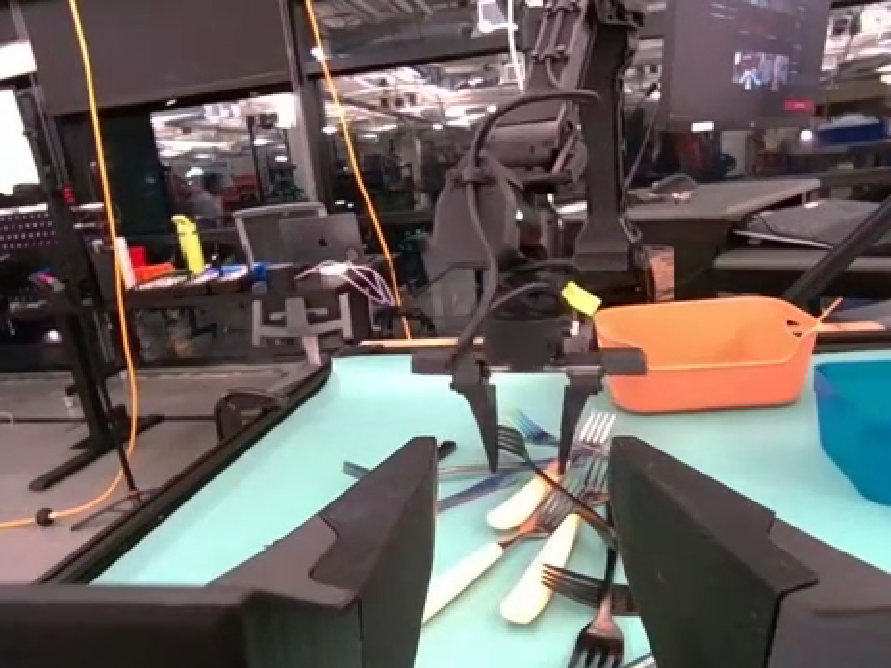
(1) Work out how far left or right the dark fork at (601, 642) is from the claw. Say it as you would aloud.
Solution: Right: sixty-one millimetres.
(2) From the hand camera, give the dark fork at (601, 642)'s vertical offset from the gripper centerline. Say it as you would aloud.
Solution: Down: one hundred ninety-eight millimetres.
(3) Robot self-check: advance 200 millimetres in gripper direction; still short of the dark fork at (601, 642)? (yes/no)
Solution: No.
